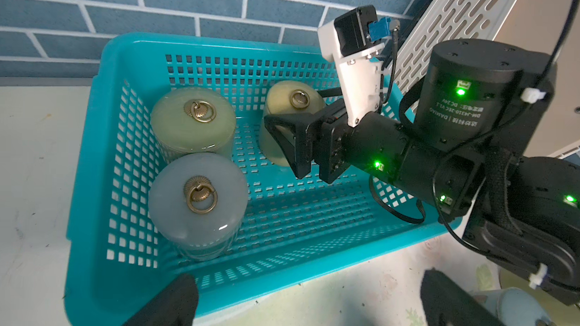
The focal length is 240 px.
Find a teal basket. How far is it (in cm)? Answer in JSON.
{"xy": [315, 226], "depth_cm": 31.5}
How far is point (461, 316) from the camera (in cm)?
6.7
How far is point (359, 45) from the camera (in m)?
0.19
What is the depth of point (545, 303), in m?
0.30
